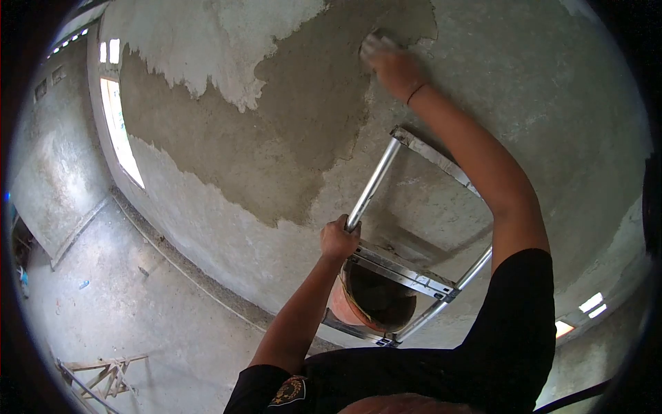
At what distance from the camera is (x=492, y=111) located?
31.9 cm

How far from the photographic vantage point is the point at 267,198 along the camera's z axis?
0.794 m

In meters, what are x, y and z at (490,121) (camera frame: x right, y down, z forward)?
(0.333, -0.180, 0.335)

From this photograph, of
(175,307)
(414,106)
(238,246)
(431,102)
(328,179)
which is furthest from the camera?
(175,307)

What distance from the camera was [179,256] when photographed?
7.266 feet

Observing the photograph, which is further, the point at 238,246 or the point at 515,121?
the point at 238,246

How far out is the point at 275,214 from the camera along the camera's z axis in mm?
850

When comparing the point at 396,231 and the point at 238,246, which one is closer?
the point at 396,231

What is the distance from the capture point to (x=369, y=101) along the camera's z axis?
420mm

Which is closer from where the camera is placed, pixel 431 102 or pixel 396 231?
pixel 431 102

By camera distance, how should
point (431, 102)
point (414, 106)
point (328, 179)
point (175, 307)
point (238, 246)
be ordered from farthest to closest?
point (175, 307), point (238, 246), point (328, 179), point (414, 106), point (431, 102)

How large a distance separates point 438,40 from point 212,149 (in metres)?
0.828

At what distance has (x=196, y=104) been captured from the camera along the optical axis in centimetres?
59.4

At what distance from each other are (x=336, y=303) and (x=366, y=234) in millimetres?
256

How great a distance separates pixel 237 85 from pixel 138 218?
337.0 cm

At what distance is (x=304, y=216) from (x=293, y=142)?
30.9 centimetres

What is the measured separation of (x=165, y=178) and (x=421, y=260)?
1.579 metres

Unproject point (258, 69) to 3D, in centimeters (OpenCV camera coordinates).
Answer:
(-19.9, -35.8, 44.6)

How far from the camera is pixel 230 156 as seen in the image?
0.712 meters

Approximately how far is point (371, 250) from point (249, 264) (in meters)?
1.111

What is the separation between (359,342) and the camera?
2.520 metres

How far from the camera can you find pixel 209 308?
2063mm

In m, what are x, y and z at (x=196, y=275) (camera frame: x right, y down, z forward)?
(-1.732, 0.861, 2.154)
